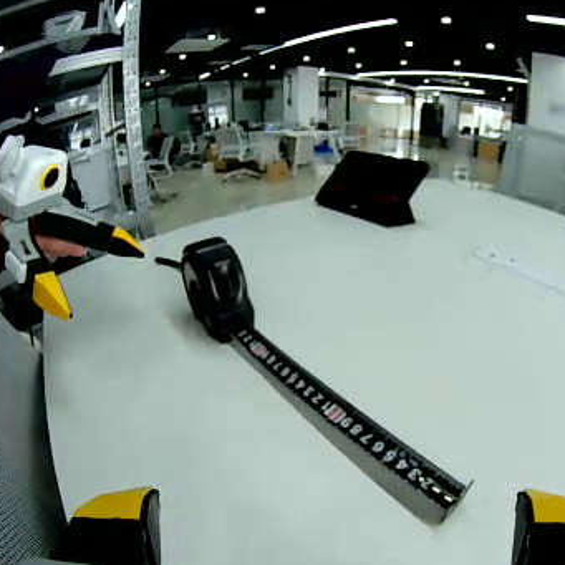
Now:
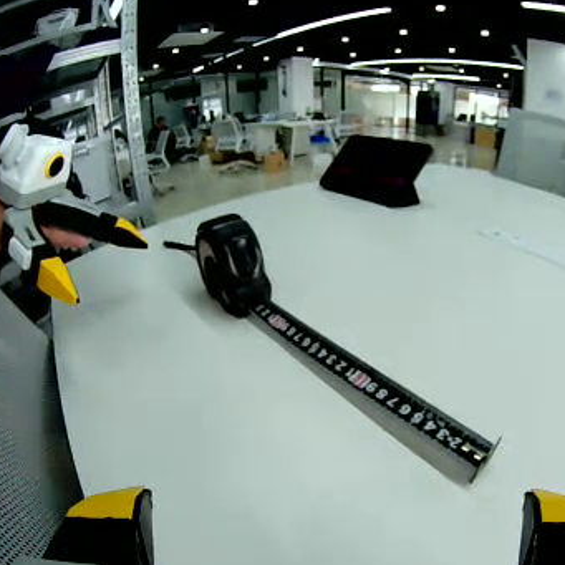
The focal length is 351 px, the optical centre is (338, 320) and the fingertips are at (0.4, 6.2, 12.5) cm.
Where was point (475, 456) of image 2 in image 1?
[446, 497]
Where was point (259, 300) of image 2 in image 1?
[241, 326]
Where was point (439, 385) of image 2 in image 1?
[415, 420]
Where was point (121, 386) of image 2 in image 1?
[105, 407]
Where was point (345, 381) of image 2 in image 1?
[321, 415]
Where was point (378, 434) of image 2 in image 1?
[351, 470]
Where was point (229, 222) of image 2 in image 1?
[213, 246]
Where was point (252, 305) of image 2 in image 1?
[235, 331]
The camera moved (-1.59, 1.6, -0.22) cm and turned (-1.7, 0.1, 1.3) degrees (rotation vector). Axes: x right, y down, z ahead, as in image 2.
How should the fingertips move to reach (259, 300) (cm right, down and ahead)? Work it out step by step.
In image 1: (241, 326)
Lens distortion: small
Without the rotation = (241, 326) rotated by (1.7, -0.1, -1.3) degrees = (240, 318)
Disparity in x = 240 − 259 = -19 px
Pixels from centre = 240 − 338 = -98 px
Depth = (focal length × move right − pixels from centre × move ahead) ÷ disparity = (351 × (-1.59) − (-98) × (-0.22)) ÷ (-19) = (-558.09 − 21.56) ÷ (-19) = -579.65 ÷ (-19) = 30.5 cm
Right of the camera = (x − centre x) × depth ÷ focal length = (259 − 338) × 30.5 ÷ 351 = -6.9 cm
Down from the camera = (y − centre y) × depth ÷ focal length = (300 − 320) × 30.5 ÷ 351 = -1.7 cm
From the fingertips = (right, down, depth) − fingertips = (-6.9, -1.7, 30.5) − (0.4, 6.2, 12.5) = (-7.3, -7.9, 18.0) cm
Between the fingers? no
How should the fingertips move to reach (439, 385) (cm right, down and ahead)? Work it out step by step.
In image 1: (415, 420)
Lens distortion: too large to triangulate
Depth ≈ 24.3 cm
Right of the camera ≈ 7.3 cm
Down from the camera ≈ 4.7 cm
From the fingertips = (right, down, depth) − fingertips = (7.3, 4.7, 24.3) − (0.4, 6.2, 12.5) = (6.9, -1.5, 11.8) cm
Between the fingers? no
